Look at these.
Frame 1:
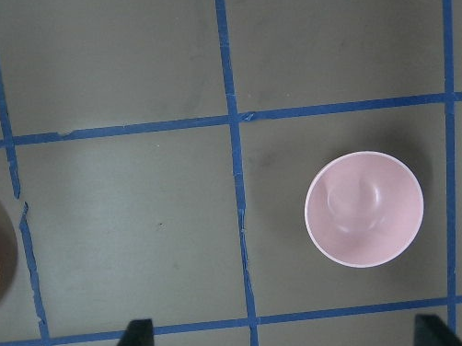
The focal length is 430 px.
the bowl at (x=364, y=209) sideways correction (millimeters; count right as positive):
+114
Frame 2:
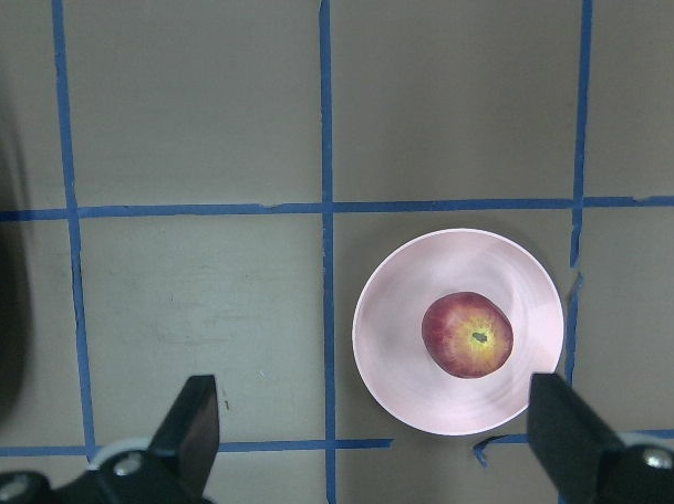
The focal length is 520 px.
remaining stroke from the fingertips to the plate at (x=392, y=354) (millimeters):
327
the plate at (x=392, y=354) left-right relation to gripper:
right
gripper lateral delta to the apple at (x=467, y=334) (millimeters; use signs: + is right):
+94
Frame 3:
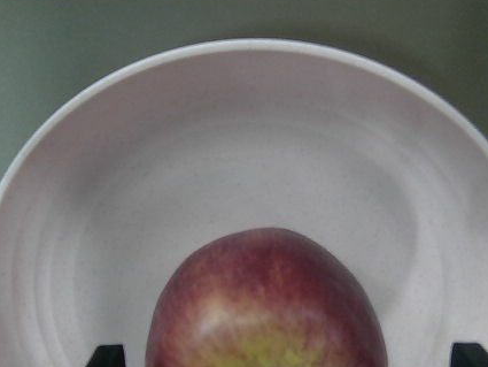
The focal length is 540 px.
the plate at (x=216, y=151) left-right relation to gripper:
left
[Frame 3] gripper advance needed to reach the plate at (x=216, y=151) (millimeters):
40
